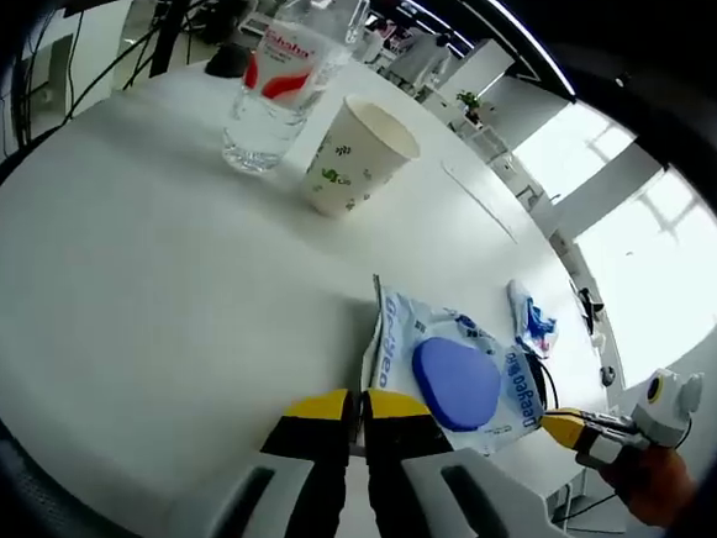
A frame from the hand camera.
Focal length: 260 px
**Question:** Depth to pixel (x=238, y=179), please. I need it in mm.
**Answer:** approximately 172 millimeters

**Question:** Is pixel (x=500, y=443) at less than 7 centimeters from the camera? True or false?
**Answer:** false

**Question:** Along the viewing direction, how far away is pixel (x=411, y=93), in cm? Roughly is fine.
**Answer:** approximately 234 centimeters

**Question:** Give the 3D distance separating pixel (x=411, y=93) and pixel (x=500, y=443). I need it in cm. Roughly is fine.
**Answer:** approximately 305 centimeters

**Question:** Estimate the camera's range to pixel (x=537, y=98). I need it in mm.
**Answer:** approximately 3552 millimeters

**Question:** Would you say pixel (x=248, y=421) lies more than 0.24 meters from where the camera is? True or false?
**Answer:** false

